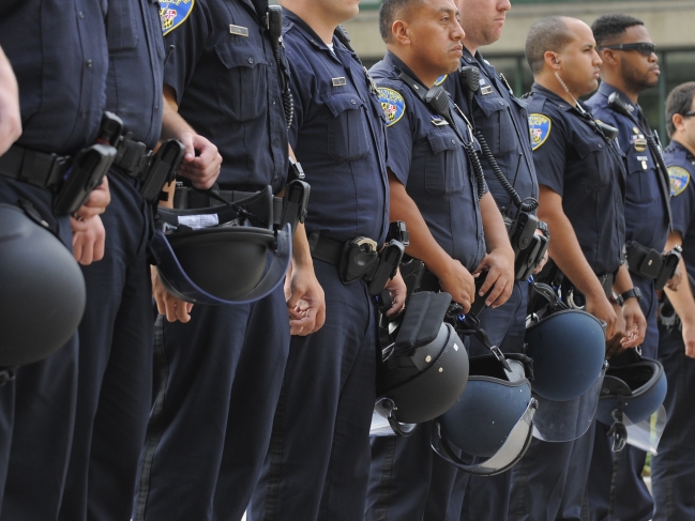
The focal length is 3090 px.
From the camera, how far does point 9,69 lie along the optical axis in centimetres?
620

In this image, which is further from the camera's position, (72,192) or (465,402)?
(465,402)

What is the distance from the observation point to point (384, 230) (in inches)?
378

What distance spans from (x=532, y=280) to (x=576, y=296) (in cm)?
69

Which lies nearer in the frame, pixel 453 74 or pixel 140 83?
pixel 140 83

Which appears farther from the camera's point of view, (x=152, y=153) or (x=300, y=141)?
(x=300, y=141)

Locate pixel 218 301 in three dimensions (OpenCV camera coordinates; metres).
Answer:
(-0.32, 0.10, 7.60)

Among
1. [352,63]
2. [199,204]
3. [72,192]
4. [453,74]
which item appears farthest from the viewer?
[453,74]

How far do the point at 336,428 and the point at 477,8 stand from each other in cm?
340

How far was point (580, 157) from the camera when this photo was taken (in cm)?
1281

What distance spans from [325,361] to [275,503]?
448mm

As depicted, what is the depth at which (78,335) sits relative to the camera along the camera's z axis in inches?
282

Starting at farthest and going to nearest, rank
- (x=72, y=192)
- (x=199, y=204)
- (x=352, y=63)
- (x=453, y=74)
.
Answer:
(x=453, y=74)
(x=352, y=63)
(x=199, y=204)
(x=72, y=192)

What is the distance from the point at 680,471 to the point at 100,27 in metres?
8.13

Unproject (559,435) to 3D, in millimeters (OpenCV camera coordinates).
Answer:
(809, 670, 11764)

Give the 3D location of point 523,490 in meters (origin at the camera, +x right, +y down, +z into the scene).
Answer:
(0.69, 0.91, 12.15)

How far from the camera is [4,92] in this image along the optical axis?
6062mm

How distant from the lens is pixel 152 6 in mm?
7707

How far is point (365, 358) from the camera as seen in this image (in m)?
9.55

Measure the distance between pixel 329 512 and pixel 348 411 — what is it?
1.07 feet

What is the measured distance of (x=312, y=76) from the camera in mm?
9503

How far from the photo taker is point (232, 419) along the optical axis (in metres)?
8.42

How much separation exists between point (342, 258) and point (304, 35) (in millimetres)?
896
